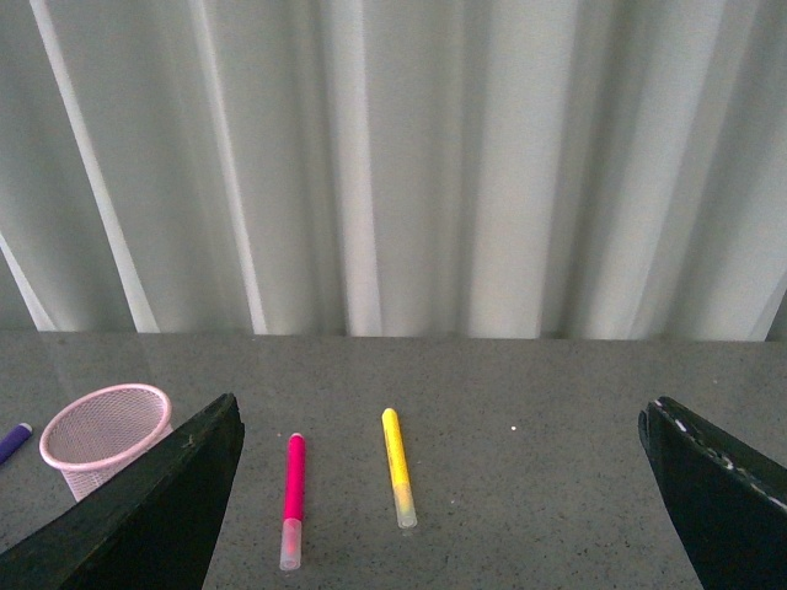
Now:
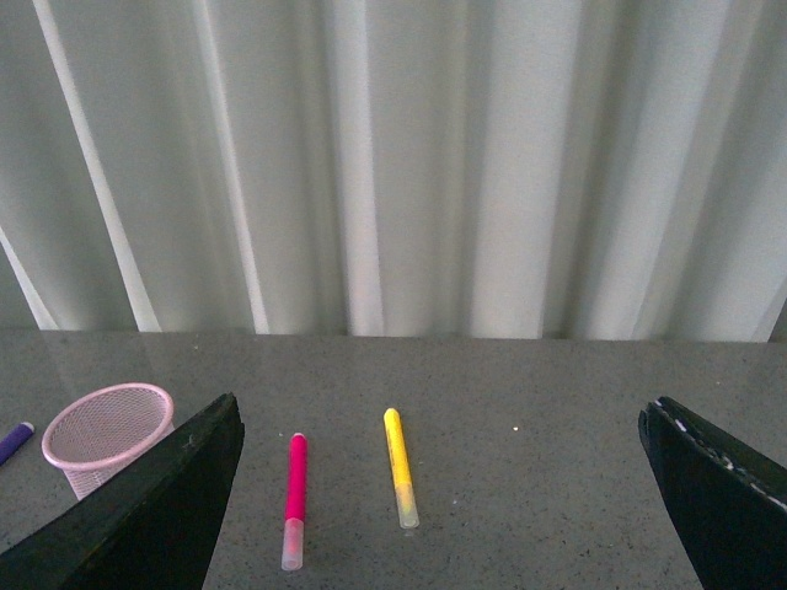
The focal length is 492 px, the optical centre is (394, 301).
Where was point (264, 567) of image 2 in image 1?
[263, 567]
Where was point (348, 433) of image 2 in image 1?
[346, 433]
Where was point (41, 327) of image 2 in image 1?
[39, 328]
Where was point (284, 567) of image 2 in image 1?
[282, 567]
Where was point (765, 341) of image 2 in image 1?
[762, 339]
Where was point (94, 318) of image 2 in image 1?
[92, 320]
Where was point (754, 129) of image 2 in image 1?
[750, 129]
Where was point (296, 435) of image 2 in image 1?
[295, 435]
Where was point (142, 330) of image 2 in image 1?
[140, 331]
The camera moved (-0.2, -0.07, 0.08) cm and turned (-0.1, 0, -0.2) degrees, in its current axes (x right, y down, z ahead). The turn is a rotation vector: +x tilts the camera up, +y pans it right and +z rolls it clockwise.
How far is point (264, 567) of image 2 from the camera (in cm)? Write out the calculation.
In image 1: (263, 567)
Lens distortion: small
Corrected for the turn = (263, 567) rotated by (0.1, 0, 0.2) degrees = (262, 565)
Disparity in x = 262 - 264 = -2 px, too small to triangulate
Estimated depth: about 37.5 cm
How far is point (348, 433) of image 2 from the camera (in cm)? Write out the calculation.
In image 1: (346, 433)
Lens distortion: small
Corrected for the turn = (346, 433) rotated by (0.1, 0, 0.2) degrees = (346, 432)
Disparity in x = 346 - 348 = -2 px, too small to triangulate
Estimated depth: about 49.9 cm
